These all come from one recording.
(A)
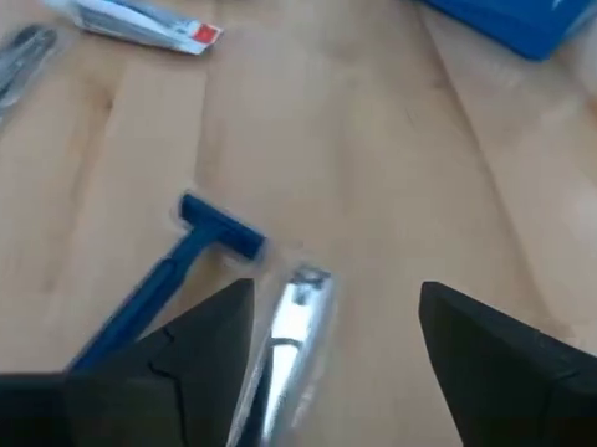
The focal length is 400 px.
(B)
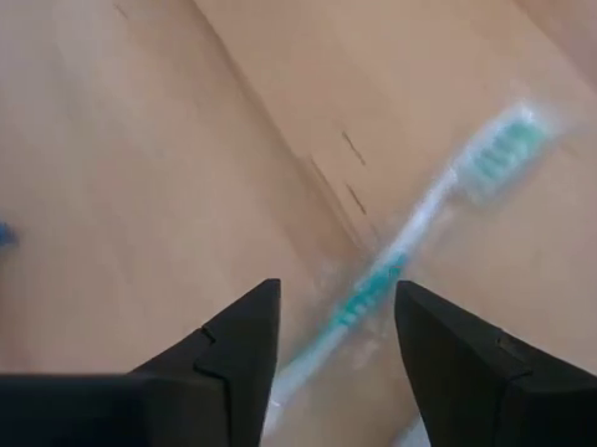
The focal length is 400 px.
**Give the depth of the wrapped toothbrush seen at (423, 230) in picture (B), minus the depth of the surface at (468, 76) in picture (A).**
-3.4 inches

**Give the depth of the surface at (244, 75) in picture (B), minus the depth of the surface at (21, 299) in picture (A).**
1.0 inches

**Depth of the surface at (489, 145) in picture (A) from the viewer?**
7.8 inches

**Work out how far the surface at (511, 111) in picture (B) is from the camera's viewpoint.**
6.1 inches

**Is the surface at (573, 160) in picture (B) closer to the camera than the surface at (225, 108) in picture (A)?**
yes

